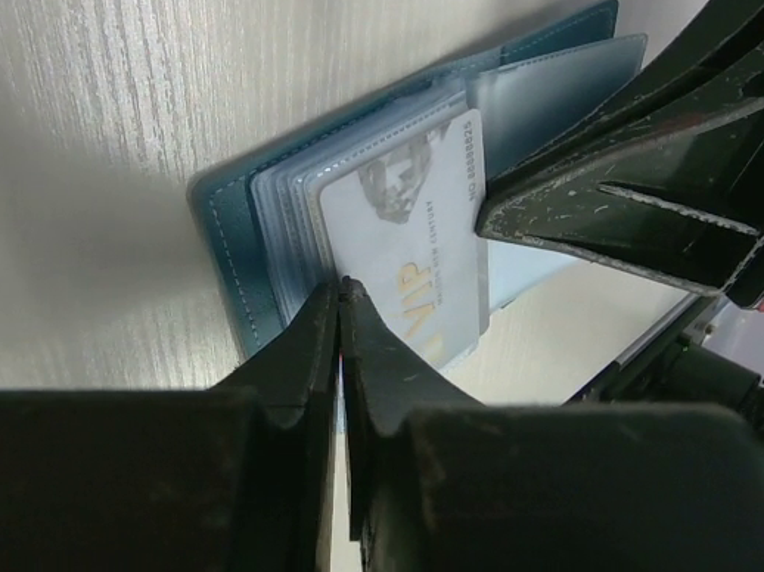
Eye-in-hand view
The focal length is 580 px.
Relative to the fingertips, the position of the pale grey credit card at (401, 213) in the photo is higher.
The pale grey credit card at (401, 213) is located 27 mm from the end effector's fingertips.
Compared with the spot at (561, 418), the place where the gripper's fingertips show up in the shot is higher.
